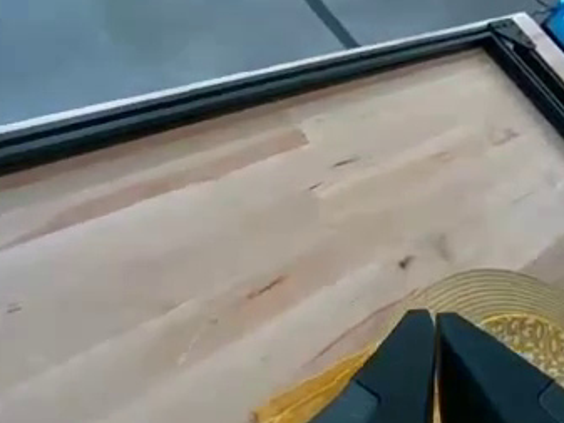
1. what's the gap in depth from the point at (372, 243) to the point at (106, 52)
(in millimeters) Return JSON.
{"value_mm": 1230}
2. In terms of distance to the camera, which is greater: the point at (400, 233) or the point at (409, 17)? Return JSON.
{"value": "point at (409, 17)"}
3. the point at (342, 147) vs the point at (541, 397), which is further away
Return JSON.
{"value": "point at (342, 147)"}
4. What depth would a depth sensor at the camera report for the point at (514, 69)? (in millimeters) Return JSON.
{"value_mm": 721}
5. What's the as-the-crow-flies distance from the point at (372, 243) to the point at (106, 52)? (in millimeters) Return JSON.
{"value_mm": 1445}
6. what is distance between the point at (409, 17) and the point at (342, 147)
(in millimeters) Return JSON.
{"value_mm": 2022}
